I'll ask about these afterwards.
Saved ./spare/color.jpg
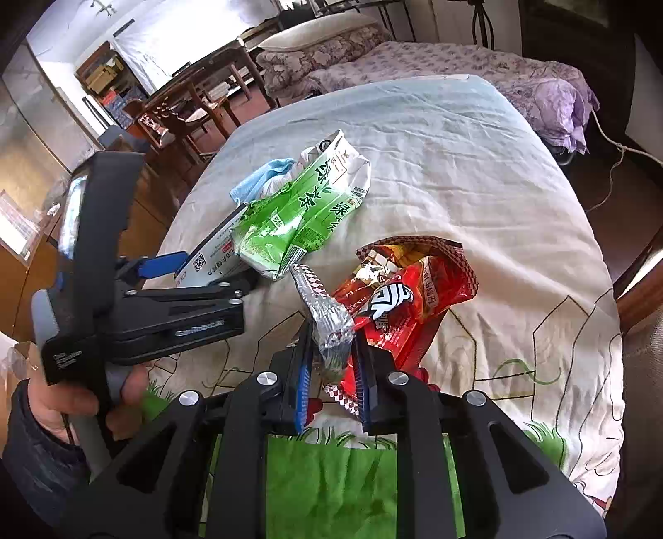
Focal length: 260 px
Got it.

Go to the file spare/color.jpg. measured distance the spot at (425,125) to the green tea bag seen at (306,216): 17cm
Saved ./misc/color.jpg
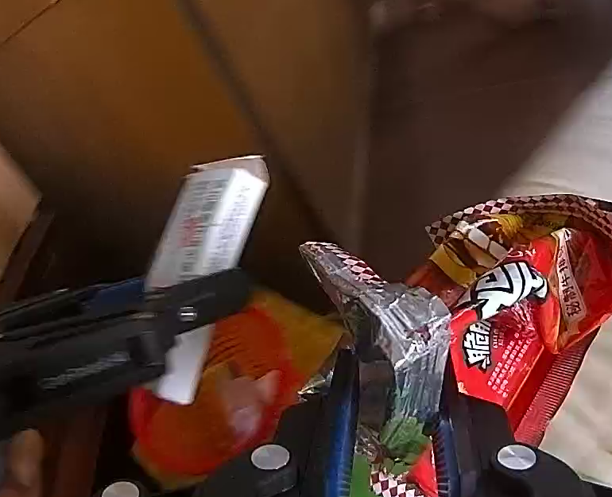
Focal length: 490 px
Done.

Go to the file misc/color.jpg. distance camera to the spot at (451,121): 112cm
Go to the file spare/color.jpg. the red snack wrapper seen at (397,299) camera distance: 12cm
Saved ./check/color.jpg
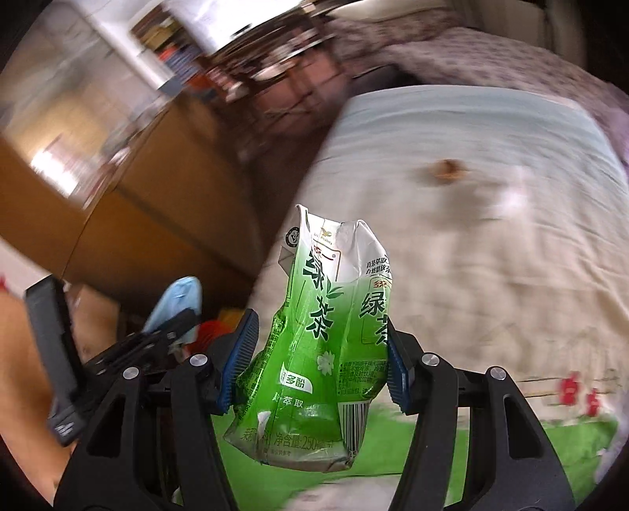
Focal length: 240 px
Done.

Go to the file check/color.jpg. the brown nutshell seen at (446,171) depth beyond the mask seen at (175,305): 4cm
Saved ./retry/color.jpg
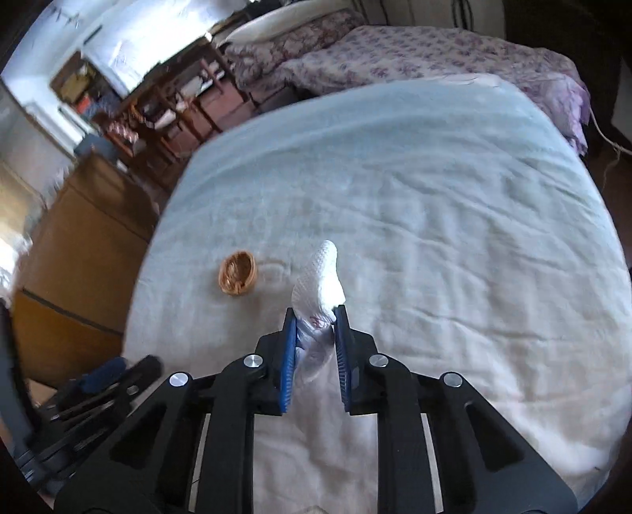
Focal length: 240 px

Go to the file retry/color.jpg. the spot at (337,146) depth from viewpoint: 19cm
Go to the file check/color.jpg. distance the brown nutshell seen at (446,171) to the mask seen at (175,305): 30cm
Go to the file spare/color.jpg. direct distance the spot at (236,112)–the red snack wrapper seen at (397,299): 277cm
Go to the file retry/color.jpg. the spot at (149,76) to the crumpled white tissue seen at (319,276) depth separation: 98cm
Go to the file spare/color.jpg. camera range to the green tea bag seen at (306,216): 18cm
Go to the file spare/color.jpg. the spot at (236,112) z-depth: 215cm
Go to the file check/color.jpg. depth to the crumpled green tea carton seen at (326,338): 10cm
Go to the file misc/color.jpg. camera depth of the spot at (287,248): 85cm
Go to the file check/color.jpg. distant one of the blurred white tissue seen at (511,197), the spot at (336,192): The spot at (336,192)
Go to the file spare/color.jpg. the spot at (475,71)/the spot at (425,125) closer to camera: The spot at (425,125)
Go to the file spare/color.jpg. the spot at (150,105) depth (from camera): 85cm
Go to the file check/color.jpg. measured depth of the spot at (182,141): 81cm
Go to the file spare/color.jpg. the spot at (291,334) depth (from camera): 16cm
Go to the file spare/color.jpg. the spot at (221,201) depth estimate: 29cm
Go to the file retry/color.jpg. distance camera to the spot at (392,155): 17cm
